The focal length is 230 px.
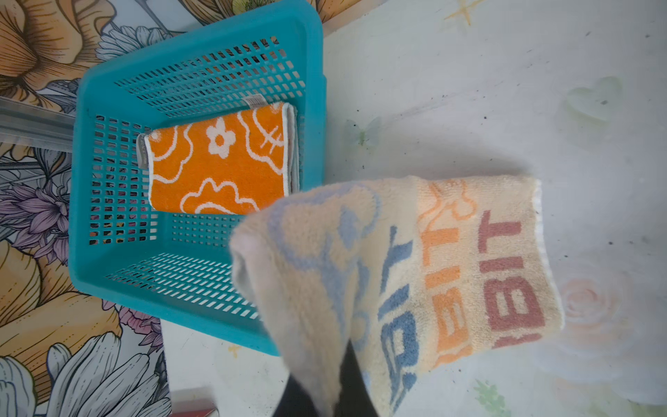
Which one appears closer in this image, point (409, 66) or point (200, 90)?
point (409, 66)

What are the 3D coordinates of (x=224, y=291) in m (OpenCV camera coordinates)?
(-0.107, 0.090, 0.248)

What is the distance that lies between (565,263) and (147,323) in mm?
587

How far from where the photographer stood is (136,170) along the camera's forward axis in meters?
0.35

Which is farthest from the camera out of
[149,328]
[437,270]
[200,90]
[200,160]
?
[149,328]

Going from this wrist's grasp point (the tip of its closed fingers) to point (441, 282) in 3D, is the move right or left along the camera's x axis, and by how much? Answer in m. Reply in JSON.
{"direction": "right", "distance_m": 0.087}

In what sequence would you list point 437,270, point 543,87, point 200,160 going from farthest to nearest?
1. point 200,160
2. point 543,87
3. point 437,270

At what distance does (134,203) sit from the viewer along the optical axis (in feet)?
1.16

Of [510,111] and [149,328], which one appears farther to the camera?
[149,328]

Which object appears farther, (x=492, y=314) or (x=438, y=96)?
(x=438, y=96)

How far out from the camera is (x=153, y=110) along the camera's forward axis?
1.142ft

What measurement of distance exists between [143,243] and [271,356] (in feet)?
0.82

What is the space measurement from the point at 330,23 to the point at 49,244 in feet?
1.59

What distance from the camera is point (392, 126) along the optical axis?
254 millimetres

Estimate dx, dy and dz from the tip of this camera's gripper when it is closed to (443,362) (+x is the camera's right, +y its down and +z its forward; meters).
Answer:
(0.085, 0.056, 0.071)

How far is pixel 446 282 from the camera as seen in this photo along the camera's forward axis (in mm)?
177

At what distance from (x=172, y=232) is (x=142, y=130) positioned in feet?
0.50

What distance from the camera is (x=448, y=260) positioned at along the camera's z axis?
7.04 inches

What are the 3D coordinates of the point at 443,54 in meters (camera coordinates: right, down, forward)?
(0.120, -0.138, 0.237)

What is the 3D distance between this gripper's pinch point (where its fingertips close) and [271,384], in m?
0.28

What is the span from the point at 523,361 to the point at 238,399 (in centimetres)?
34.0

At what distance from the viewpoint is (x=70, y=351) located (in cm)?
32.7

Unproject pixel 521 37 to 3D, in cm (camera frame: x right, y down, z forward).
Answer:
(17.9, -13.9, 21.3)

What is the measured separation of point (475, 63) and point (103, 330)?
59.7 cm

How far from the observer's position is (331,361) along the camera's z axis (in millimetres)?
68

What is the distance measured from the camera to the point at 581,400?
19.1 centimetres

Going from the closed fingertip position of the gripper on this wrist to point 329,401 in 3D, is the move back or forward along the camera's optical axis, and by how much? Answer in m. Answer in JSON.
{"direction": "back", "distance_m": 0.034}
